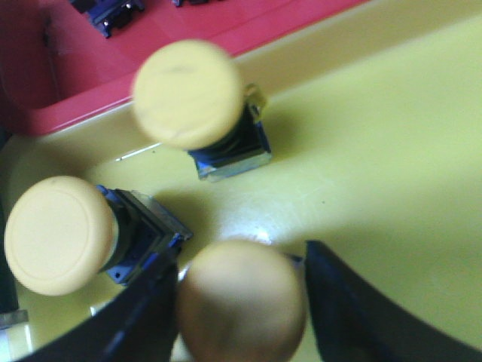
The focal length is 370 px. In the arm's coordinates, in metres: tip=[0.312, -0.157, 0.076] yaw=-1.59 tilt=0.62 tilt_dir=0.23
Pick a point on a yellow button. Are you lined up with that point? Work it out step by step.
Yellow button: at (241, 300)
Going straight down, the gripper lands at: (248, 274)
Gap right in the picture ~ 0.002 m
Gap up in the picture ~ -0.006 m
Picture right, in the arm's axes = (cos(yaw), sin(yaw)) = (cos(-1.59), sin(-1.59)) = (-0.019, -1.000)
Picture up, in the arm's axes = (-sin(yaw), cos(yaw)) = (1.000, -0.019)
Move = gap right * picture right + gap up * picture up = 0.002 * (-0.019, -1.000) + (-0.006) * (1.000, -0.019) = (-0.006, -0.002) m
New position = tip + move = (0.312, -0.157) + (-0.006, -0.002) = (0.306, -0.159) m
Distance to move = sqrt((-0.006)**2 + (-0.002)**2) = 0.006 m
Lined up (within 0.02 m)? 0.006 < 0.02, so yes
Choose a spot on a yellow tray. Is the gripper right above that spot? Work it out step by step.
Yellow tray: at (392, 165)
Going straight down, the gripper lands at: (248, 274)
Gap right in the picture ~ 0.060 m
Gap up in the picture ~ 0.046 m
Picture right, in the arm's axes = (cos(yaw), sin(yaw)) = (cos(-1.59), sin(-1.59)) = (-0.019, -1.000)
Picture up, in the arm's axes = (-sin(yaw), cos(yaw)) = (1.000, -0.019)
Move = gap right * picture right + gap up * picture up = 0.060 * (-0.019, -1.000) + 0.046 * (1.000, -0.019) = (0.045, -0.061) m
New position = tip + move = (0.312, -0.157) + (0.045, -0.061) = (0.357, -0.218) m
Distance to move = sqrt(0.045**2 + (-0.061)**2) = 0.076 m
Lined up (within 0.02 m)? 0.076 >= 0.02, so no
